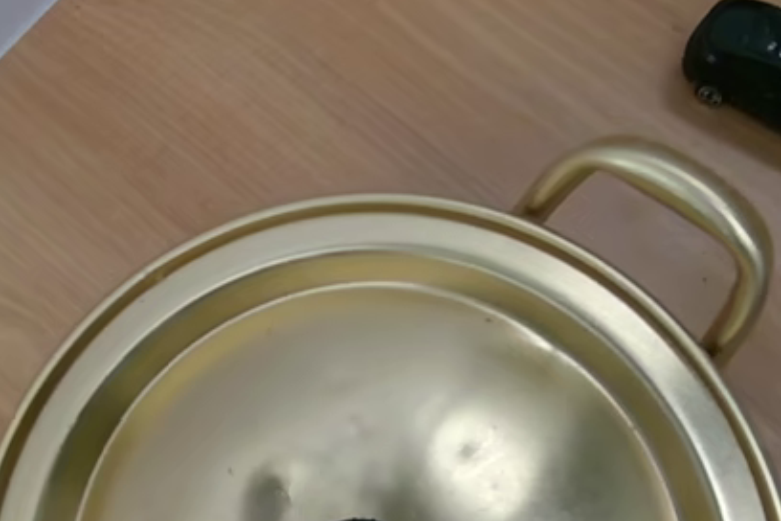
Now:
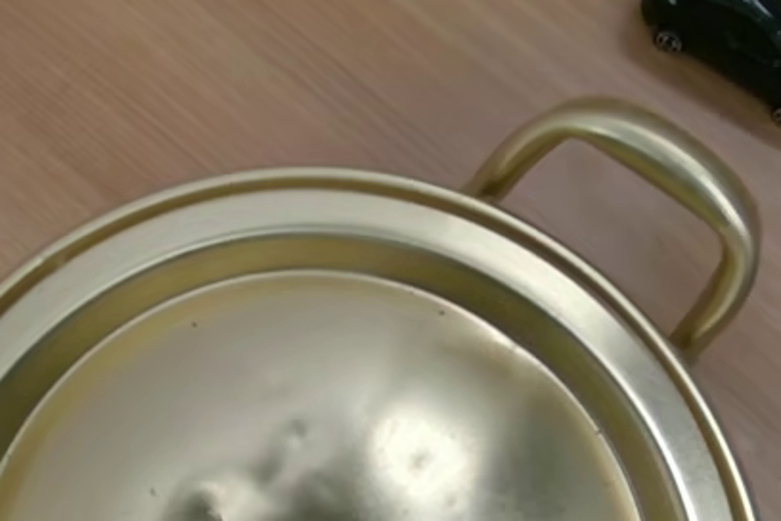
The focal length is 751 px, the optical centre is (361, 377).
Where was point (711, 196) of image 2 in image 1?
[728, 214]
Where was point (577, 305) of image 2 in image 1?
[613, 313]
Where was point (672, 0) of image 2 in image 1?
[711, 59]
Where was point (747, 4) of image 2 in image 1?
out of view
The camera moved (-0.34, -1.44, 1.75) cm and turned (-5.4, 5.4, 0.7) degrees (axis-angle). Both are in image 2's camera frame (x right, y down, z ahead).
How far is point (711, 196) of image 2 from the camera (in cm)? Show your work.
Match in image 1: (728, 214)
Lens distortion: small
Corrected for the turn = (728, 214) rotated by (5.4, -5.4, -0.7) degrees = (649, 142)
Shift in x = 649 − 711 = -62 px
Pixels from centre = 649 − 361 = 288 px
Depth = (focal length × move right − pixels from centre × move ahead) ÷ shift = (751 × (-0.34) − 288 × 1.75) ÷ (-62) = (-255.34 − 504) ÷ (-62) = -759.34 ÷ (-62) = 12.2 cm
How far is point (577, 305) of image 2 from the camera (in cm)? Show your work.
Match in image 1: (613, 313)
Lens distortion: small
Corrected for the turn = (613, 313) rotated by (5.4, -5.4, -0.7) degrees = (538, 241)
Shift in y = 241 − 305 = -64 px
Pixels from centre = 241 − 377 = -136 px
Depth = (focal length × move down − pixels from centre × move ahead) ÷ shift = (751 × (-1.44) − (-136) × 1.75) ÷ (-64) = (-1081.44 − (-238)) ÷ (-64) = -843.44 ÷ (-64) = 13.2 cm
